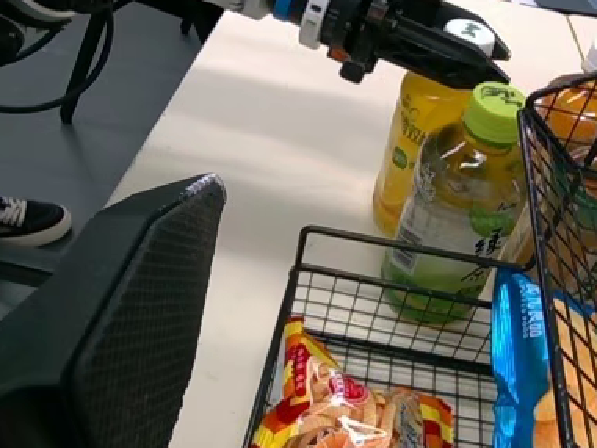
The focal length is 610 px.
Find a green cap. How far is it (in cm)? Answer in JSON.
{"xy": [495, 102], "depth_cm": 28.4}
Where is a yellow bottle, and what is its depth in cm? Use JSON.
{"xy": [428, 105], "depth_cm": 34.1}
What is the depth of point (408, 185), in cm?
37.3
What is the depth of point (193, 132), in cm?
45.7
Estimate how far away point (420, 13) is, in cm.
35.1
